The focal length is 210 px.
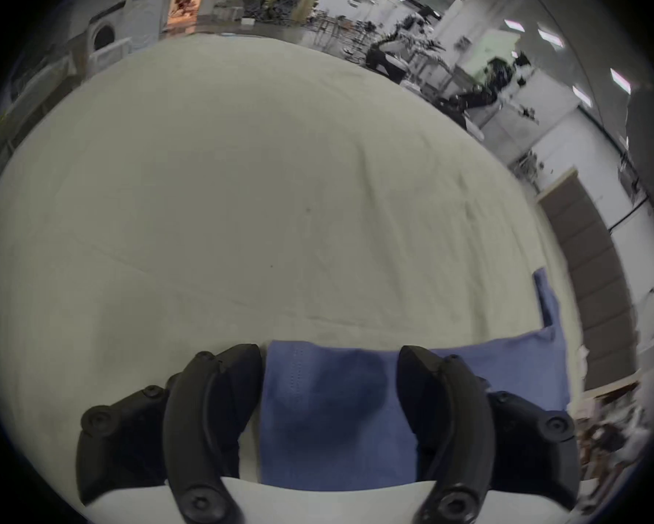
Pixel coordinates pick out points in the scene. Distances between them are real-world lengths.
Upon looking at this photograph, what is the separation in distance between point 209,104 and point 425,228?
0.251 m

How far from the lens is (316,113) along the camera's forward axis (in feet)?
0.655

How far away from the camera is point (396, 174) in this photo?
196 mm

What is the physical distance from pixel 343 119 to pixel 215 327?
252 mm

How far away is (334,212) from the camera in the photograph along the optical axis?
0.470 feet

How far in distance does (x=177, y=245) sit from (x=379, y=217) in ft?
0.462

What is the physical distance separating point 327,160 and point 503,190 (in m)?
0.540

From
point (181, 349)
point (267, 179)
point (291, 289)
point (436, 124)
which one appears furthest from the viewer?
point (436, 124)

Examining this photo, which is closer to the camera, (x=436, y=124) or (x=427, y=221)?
(x=427, y=221)

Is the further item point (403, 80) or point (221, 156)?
point (403, 80)

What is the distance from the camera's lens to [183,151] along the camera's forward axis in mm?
120

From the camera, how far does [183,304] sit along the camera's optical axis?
3.42 inches

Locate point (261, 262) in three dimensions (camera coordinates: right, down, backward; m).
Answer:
(-0.036, 0.000, -0.110)

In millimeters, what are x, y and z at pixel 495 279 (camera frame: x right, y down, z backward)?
(198, 22, -193)

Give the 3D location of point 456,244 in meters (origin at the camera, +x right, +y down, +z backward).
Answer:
(0.131, -0.017, -0.185)

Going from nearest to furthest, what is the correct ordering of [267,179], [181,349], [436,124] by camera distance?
[181,349] → [267,179] → [436,124]

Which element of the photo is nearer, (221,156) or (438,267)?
(221,156)

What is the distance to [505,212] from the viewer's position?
0.325 meters

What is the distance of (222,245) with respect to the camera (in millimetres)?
106

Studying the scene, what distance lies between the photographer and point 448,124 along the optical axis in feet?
1.566

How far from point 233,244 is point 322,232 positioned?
5.5 cm

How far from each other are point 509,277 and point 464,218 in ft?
0.363

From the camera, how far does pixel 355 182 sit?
0.166 meters
